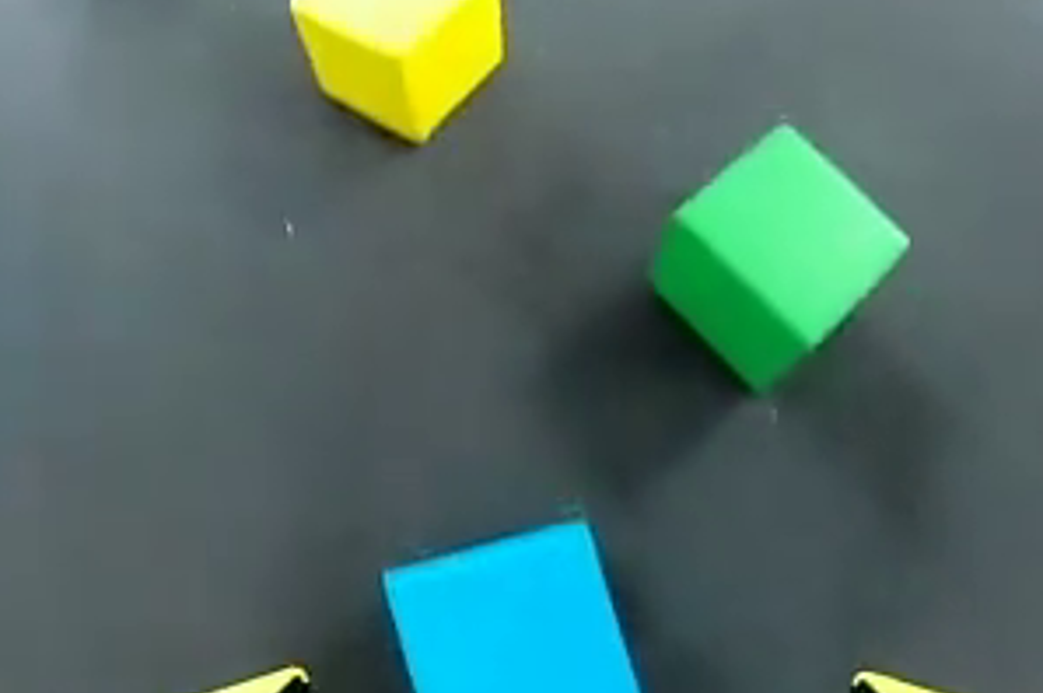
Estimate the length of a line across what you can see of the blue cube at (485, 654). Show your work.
True size ≈ 2.9 cm
Endpoints: (412, 676), (614, 618)
Apparent size = √((614 − 412)² + (676 − 618)²) = 210 px
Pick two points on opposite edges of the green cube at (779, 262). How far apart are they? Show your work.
True size ≈ 3.1 cm
Endpoints: (705, 188), (841, 324)
Apparent size = √((841 − 705)² + (324 − 188)²) = 192 px
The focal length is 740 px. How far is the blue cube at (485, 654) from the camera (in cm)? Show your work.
Depth = focal length × true size ÷ apparent size = 740 × 2.9 ÷ 210 = 10.2 cm
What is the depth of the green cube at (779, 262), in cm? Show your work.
Depth = focal length × true size ÷ apparent size = 740 × 3.1 ÷ 192 = 11.9 cm
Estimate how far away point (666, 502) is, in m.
0.133
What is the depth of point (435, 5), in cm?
11.9
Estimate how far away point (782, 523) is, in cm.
13.3
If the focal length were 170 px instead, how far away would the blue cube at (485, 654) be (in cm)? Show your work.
Depth = focal length × true size ÷ apparent size = 170 × 2.9 ÷ 210 = 2.3 cm
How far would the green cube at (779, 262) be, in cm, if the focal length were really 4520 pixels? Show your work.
Depth = focal length × true size ÷ apparent size = 4520 × 3.1 ÷ 192 = 73.0 cm
